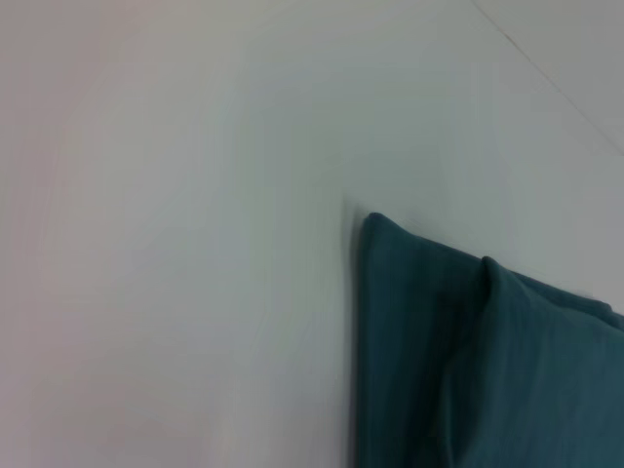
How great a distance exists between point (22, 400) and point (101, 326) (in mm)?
26

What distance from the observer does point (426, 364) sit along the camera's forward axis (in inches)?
9.05

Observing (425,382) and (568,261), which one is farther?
(568,261)

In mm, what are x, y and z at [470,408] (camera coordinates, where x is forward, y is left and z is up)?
(228, -63, -65)

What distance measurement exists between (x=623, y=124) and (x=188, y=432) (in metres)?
0.39

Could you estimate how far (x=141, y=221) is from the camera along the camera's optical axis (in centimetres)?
17.6

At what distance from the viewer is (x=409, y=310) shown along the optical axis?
232 millimetres

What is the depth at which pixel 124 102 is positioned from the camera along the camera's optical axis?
18.3 centimetres

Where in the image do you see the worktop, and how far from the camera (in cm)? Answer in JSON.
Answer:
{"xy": [175, 243], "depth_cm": 18.1}

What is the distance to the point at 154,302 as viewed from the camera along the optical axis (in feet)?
0.56

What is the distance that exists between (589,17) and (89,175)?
15.90 inches

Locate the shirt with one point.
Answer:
(487, 361)

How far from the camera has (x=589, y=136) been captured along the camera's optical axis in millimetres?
384

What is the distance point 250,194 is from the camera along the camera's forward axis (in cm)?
20.4

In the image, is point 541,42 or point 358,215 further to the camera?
point 541,42

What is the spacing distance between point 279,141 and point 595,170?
0.814 feet

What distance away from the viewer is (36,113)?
165 mm

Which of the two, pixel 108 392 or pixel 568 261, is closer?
pixel 108 392

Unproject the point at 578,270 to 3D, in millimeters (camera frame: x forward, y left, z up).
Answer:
(330, -150, -18)
